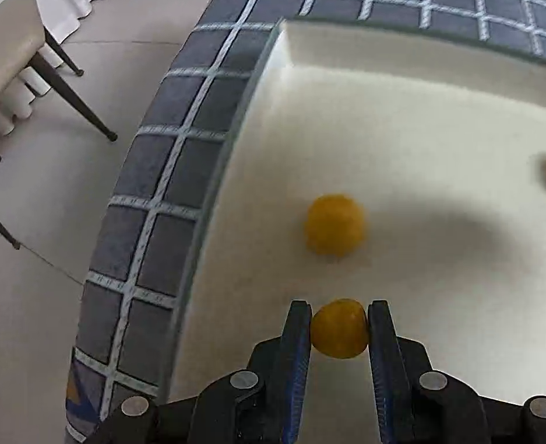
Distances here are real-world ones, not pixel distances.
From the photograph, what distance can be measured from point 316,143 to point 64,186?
0.97 meters

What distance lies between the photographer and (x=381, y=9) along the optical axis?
196 mm

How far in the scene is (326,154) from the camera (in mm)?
164

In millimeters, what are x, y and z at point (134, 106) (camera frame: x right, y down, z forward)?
(-410, -324, 948)

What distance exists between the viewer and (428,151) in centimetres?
15.5

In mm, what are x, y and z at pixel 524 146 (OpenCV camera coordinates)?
(124, -39, 145)

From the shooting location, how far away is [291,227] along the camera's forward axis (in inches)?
6.08

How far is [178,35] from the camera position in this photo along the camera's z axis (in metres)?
1.02

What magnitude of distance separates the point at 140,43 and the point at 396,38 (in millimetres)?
1155

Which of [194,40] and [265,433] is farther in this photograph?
[194,40]

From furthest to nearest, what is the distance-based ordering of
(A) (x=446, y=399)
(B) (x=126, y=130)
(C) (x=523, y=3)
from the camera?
(B) (x=126, y=130) > (C) (x=523, y=3) > (A) (x=446, y=399)

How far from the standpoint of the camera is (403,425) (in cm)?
6.5

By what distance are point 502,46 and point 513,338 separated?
0.452 ft

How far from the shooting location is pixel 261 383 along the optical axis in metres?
0.08

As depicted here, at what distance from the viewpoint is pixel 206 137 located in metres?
0.18

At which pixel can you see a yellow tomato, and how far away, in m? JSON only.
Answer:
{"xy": [339, 328], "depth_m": 0.109}

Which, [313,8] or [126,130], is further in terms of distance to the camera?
[126,130]

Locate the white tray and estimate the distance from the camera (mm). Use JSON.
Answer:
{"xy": [243, 146], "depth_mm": 154}

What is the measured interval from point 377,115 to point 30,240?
106.3 centimetres
